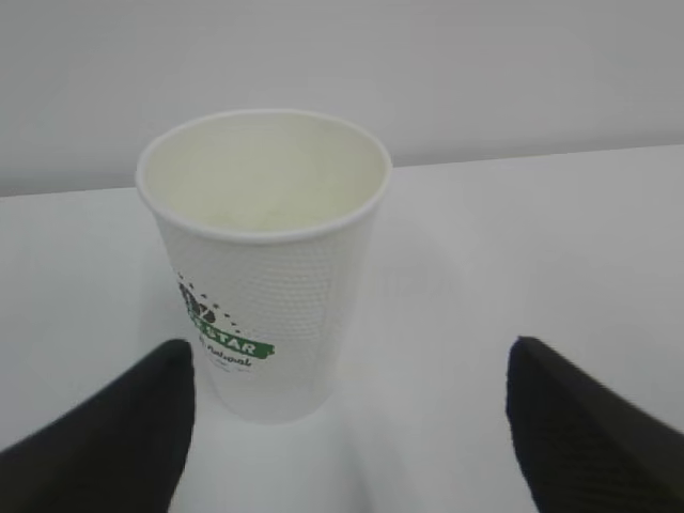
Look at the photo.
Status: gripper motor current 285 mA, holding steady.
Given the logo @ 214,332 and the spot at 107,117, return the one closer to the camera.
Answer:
logo @ 214,332
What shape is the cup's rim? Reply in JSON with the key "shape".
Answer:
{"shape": "round"}
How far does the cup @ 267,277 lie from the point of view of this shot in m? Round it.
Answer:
0.16
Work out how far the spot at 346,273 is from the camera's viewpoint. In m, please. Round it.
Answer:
0.18
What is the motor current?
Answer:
The gripper motor current is 285 mA.
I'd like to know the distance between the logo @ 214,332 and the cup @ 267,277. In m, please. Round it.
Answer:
0.04
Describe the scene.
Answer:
A white disposable cup with green and dark printing stands on a plain, pale surface. Two dark gripper fingers reach in from the lower left and lower right. The background is a plain grey wall or panel.
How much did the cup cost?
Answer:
Can't tell from the photo.
